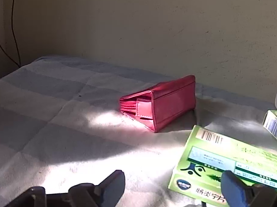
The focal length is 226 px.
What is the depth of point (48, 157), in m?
0.212
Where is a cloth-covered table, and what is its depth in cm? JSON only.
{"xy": [27, 124], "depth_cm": 24.7}
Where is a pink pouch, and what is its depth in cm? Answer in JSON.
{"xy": [161, 106], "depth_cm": 27.8}
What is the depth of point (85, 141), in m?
0.245
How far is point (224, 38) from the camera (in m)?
0.397
